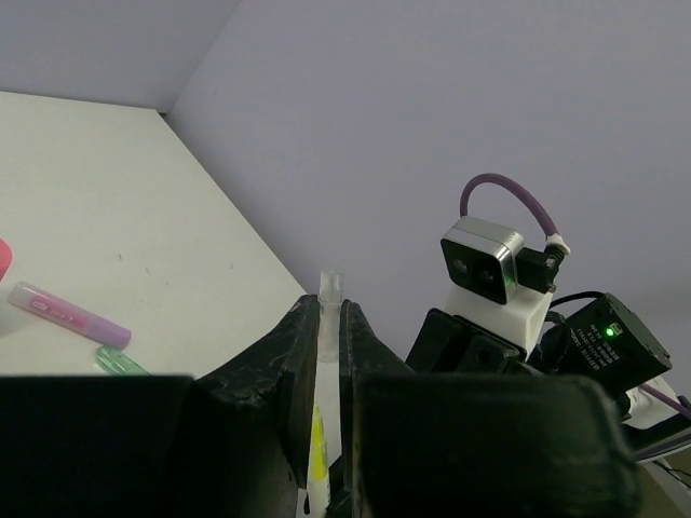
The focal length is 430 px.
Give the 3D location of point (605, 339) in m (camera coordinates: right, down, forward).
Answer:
(0.160, 0.047, 0.259)

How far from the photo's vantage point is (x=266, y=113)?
777 millimetres

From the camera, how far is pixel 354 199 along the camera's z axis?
2.471ft

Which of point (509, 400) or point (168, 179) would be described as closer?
point (509, 400)

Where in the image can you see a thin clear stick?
[332, 286]

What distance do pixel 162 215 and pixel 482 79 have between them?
52.8 centimetres

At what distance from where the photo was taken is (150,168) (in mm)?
693

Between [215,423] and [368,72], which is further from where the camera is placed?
[368,72]

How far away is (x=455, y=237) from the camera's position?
9.33 inches

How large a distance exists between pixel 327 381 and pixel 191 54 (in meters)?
0.845

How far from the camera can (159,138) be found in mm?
767

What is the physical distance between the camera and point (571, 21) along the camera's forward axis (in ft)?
1.915

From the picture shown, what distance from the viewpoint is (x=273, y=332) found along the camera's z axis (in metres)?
0.108

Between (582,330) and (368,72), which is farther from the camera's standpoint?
(368,72)

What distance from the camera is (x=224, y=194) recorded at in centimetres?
80.2

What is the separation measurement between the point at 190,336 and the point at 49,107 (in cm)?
41.2

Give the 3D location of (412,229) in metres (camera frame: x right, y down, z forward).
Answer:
(0.116, -0.058, 0.730)

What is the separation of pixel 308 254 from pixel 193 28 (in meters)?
0.440
